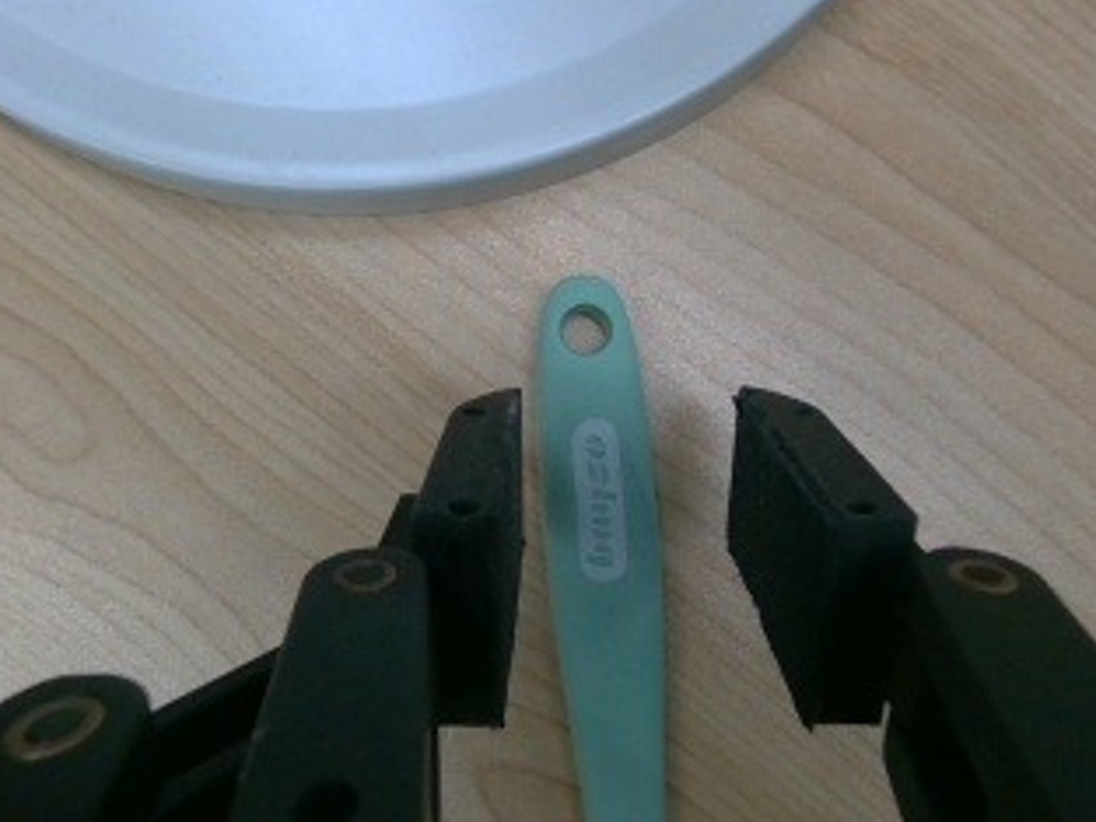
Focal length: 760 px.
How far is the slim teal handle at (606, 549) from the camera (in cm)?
12.3
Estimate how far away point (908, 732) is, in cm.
6.9
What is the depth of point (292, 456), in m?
0.124
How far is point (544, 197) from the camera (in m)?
0.125
